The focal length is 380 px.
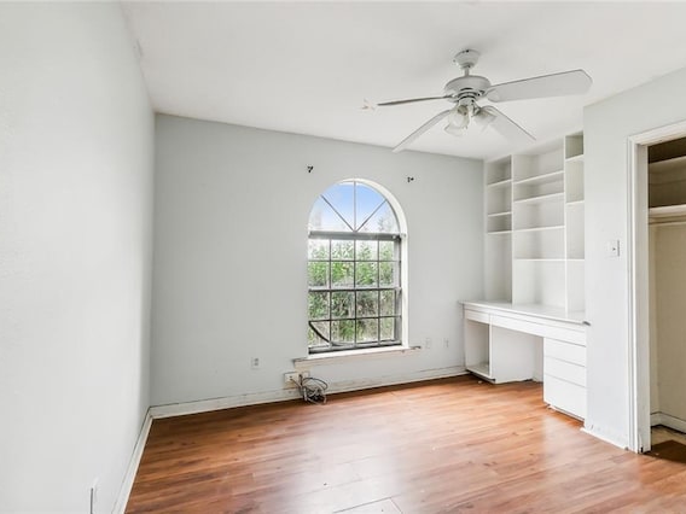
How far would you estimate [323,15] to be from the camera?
1857mm

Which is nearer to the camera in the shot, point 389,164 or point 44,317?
point 44,317

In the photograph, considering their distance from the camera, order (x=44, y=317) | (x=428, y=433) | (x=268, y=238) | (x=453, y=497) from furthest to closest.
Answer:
(x=268, y=238) → (x=428, y=433) → (x=453, y=497) → (x=44, y=317)

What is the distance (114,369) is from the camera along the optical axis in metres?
1.82

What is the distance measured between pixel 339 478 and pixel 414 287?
2262mm

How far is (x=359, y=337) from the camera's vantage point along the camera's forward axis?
4.01 meters

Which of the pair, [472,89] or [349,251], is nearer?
[472,89]

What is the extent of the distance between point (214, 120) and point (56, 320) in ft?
8.58

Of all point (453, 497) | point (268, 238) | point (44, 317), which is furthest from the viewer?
point (268, 238)

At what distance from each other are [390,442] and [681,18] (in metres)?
2.99

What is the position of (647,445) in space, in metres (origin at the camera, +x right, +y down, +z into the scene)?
(2.09, 1.30, 2.53)

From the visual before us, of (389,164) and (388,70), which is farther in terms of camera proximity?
(389,164)

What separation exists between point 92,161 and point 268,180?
2.18m

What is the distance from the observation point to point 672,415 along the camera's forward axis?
9.54 feet

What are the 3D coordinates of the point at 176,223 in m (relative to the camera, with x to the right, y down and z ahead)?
(-1.41, -0.28, 3.25)

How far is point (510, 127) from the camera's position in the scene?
237cm

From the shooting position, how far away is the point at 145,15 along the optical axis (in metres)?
1.91

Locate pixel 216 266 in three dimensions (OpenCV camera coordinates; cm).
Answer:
(-111, 8, 336)

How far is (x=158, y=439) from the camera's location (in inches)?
109

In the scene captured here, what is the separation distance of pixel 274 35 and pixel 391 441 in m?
2.72

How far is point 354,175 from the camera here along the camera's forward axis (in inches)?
152

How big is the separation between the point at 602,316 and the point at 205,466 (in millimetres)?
2953

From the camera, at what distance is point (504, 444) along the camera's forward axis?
2.65 m
